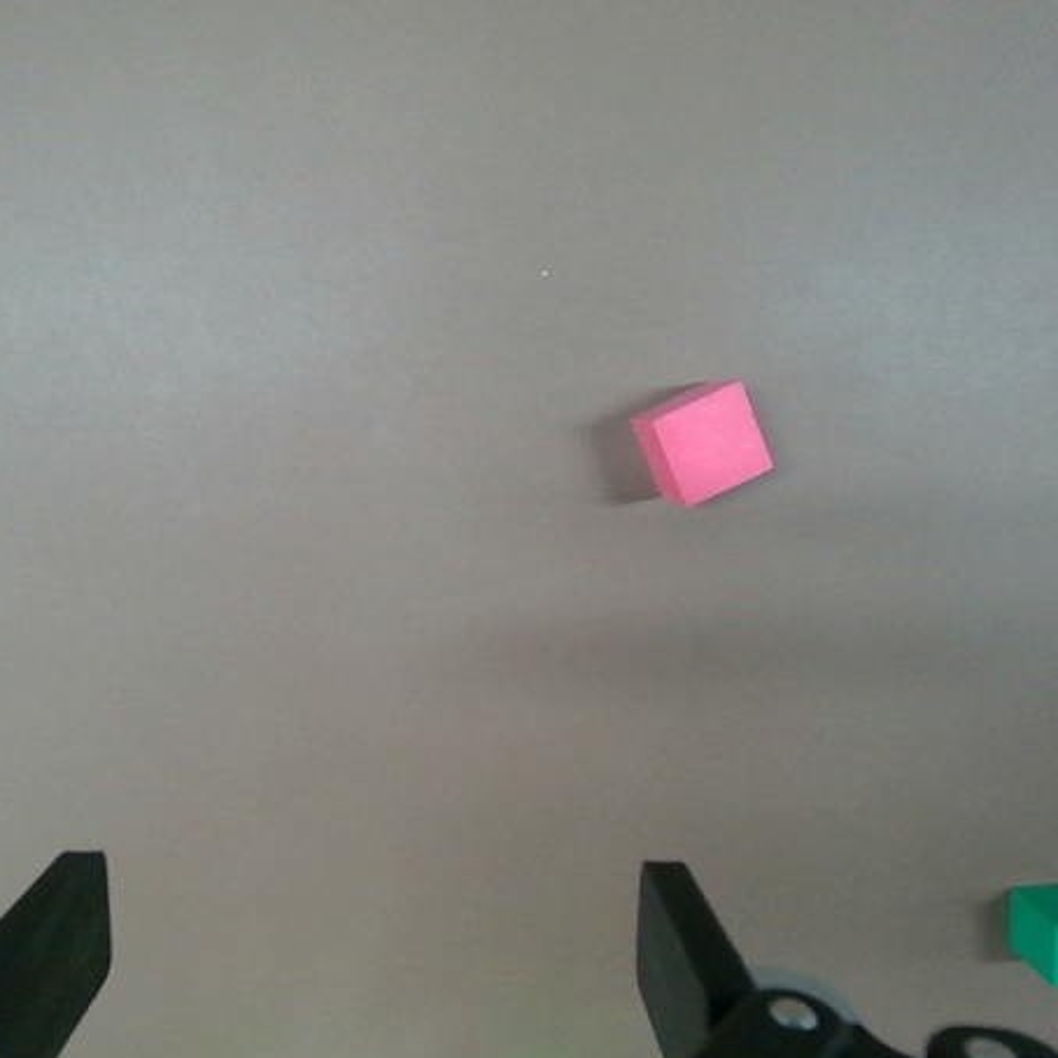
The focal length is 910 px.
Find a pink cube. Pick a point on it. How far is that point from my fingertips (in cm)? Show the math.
Where the fingertips would meet: pixel (374, 910), depth ~ 16.4 cm
Pink cube: pixel (700, 441), depth ~ 55.5 cm
Ahead = object depth - fingertip depth = 55.5 - 16.4 = 39.1 cm
Right of the fingertips ~ 17.6 cm
Down from the fingertips ~ -14.1 cm
Straight-line distance = sqrt(ahead**2 + right**2 + down**2) = sqrt(39.1**2 + 17.6**2 + (-14.1)**2) = 45.1 cm
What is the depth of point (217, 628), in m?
0.64
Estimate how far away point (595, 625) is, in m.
0.64
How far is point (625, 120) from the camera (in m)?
0.57
